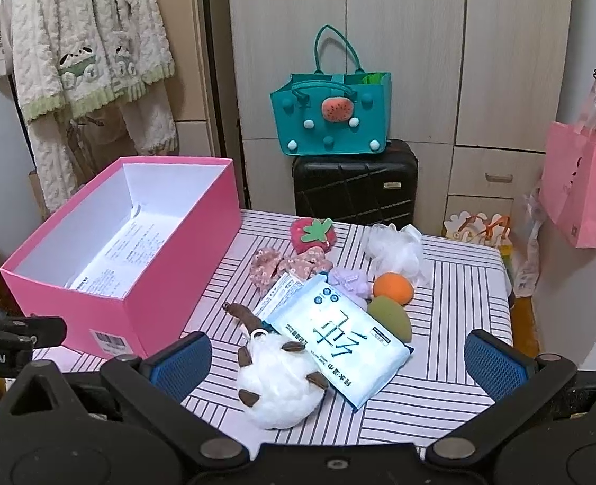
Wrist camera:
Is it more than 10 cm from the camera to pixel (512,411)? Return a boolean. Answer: False
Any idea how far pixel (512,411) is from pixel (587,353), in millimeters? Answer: Best guess: 1021 mm.
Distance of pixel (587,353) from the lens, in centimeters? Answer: It's 77.1 cm away.
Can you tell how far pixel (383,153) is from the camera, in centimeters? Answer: The depth is 108.8 cm.
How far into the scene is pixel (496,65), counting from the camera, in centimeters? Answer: It's 100.9 cm away.
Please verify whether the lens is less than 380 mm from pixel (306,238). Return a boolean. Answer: False
